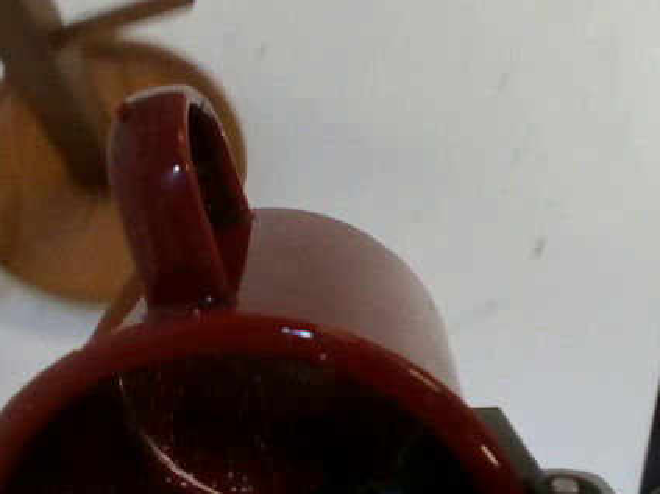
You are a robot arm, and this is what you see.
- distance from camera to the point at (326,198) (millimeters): 494
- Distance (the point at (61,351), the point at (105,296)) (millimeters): 36
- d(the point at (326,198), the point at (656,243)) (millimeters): 167
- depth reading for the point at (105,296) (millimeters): 462
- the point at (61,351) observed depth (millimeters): 466
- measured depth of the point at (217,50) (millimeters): 526
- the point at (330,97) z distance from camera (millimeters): 515
